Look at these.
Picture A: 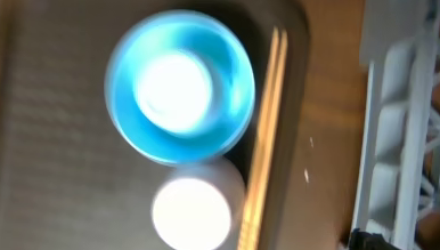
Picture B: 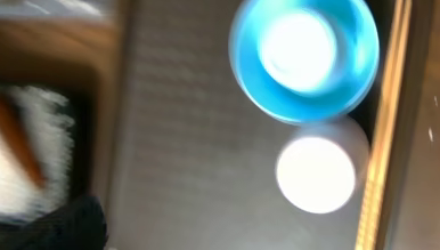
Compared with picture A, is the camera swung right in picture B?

No.

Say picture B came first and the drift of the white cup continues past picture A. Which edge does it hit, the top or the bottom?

The bottom.

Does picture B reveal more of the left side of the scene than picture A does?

Yes.

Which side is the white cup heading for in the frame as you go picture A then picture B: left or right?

Right.

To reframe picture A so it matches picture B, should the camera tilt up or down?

Down.

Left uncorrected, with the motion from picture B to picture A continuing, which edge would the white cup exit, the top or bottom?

Bottom.

